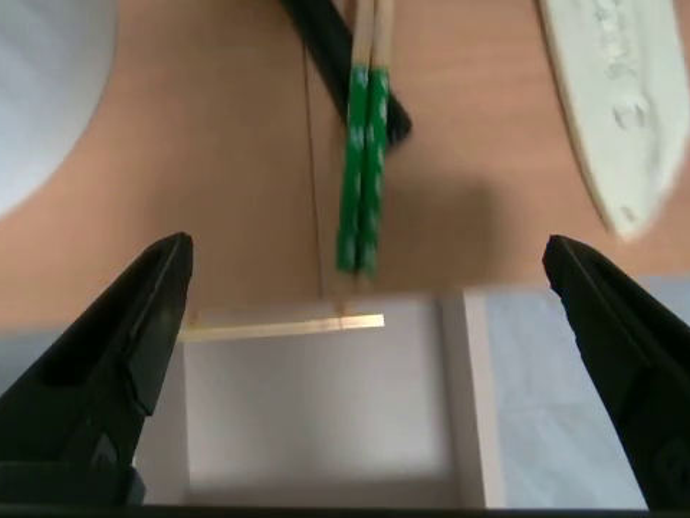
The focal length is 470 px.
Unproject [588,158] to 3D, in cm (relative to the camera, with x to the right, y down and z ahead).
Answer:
(8.2, -3.4, 15.8)

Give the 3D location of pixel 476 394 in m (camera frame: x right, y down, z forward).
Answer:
(0.112, 0.116, 0.401)

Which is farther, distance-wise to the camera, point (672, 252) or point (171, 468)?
point (171, 468)

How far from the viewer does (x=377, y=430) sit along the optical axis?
513mm

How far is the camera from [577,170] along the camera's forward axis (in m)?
0.16

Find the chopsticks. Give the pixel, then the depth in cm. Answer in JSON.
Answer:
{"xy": [361, 171], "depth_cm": 15.6}

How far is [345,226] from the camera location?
0.15 m

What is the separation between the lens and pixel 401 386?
20.30 inches

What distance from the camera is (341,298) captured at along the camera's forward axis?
0.16 meters

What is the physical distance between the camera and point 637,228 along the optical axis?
0.15m

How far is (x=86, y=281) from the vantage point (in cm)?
17.2

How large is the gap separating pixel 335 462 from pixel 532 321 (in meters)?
0.50

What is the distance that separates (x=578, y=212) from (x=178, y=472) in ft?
1.54

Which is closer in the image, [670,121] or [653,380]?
[653,380]

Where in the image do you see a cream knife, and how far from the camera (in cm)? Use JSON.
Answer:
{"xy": [615, 100], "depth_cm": 16.0}

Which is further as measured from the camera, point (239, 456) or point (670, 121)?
point (239, 456)

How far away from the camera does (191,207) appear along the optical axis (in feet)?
0.55

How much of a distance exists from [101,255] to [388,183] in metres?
0.11

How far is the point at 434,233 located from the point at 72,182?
0.14 metres
